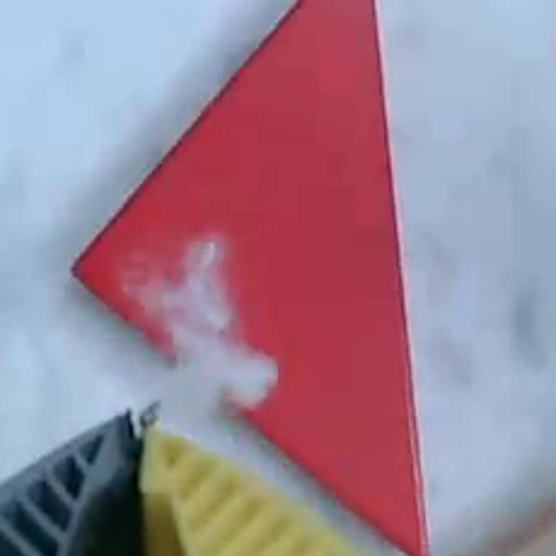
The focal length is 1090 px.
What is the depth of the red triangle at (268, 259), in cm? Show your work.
Real size: about 4.9 cm
Endpoints: (79, 279), (398, 246)
Size in the image = sqrt((398 - 79)^2 + (279 - 246)^2) = 321 px
Depth = focal length * real size / size in the image = 1090 * 4.9 / 321 = 16.6 cm
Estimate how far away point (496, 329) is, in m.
0.173
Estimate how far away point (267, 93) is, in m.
0.167
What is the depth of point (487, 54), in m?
0.174
